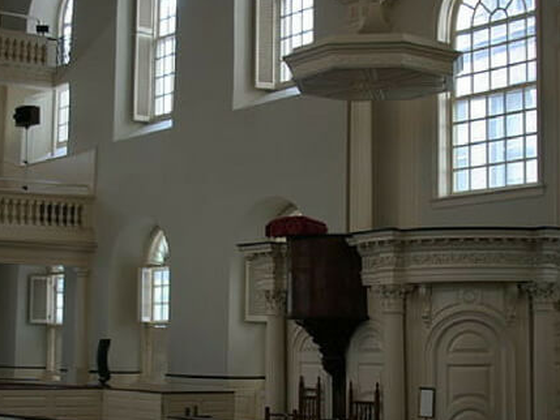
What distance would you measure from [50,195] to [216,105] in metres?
4.48

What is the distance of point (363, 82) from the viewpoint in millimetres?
14844

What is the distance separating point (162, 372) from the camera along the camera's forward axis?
2244 cm

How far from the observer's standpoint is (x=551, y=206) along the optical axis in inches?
574

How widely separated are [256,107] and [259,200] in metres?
1.48

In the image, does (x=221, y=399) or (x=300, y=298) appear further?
(x=221, y=399)

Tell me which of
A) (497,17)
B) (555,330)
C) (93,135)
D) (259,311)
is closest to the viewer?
(555,330)

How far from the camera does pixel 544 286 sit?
13.0 meters

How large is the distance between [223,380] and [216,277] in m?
1.70

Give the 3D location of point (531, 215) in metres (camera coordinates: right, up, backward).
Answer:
(3.05, -0.07, -14.82)

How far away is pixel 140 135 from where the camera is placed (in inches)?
872

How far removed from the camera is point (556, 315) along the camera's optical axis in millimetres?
13223

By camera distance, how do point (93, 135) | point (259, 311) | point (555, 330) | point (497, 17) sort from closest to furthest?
point (555, 330)
point (497, 17)
point (259, 311)
point (93, 135)

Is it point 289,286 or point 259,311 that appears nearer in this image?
point 289,286

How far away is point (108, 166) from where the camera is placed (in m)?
23.0

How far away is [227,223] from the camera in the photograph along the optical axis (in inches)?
773

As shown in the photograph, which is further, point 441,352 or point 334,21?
point 334,21

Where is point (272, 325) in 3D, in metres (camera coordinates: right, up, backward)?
(-0.10, -1.43, -15.07)

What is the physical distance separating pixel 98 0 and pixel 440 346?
13094 mm

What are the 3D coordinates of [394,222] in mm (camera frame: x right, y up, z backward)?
(1563, -169, -16630)

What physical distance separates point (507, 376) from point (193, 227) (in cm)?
856

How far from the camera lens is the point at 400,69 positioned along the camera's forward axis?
14.3 metres

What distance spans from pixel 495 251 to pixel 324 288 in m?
1.97
